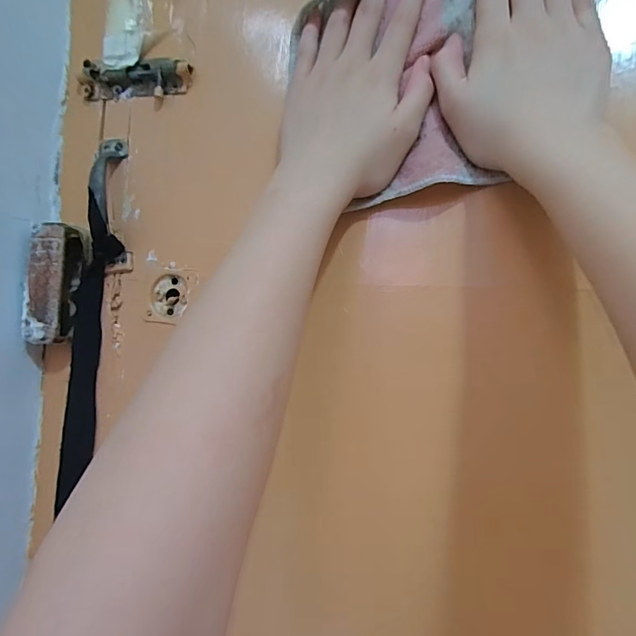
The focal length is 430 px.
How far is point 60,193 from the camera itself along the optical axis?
13.00 inches

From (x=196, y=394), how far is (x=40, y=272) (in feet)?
0.718

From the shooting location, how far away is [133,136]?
32.0 centimetres

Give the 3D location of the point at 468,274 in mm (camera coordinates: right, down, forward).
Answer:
(92, -26, 262)

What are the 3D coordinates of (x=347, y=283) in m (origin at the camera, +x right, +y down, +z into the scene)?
(0.019, -0.022, 0.278)

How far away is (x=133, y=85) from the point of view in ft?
1.048

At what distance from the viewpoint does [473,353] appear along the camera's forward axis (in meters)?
0.263

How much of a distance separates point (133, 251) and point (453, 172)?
22.6 centimetres

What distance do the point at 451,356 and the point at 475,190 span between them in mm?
100

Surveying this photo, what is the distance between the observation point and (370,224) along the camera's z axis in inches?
10.74

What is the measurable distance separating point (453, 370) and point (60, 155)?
0.330m

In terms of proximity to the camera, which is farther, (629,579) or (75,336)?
(75,336)

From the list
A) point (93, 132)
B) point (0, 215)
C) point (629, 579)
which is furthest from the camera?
point (93, 132)

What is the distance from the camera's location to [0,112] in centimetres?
28.4

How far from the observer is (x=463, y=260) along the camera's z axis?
0.262 metres

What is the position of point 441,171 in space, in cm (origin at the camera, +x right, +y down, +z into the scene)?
(7.0, -8.3, 24.5)

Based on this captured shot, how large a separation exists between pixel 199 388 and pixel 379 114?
0.615 feet

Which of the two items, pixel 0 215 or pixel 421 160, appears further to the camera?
pixel 0 215

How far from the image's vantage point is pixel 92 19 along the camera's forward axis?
34.5 centimetres

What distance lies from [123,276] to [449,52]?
0.262m

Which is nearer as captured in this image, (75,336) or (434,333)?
(434,333)

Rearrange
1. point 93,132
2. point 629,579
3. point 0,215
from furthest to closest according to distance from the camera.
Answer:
point 93,132
point 0,215
point 629,579

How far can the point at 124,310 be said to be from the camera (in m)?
0.316
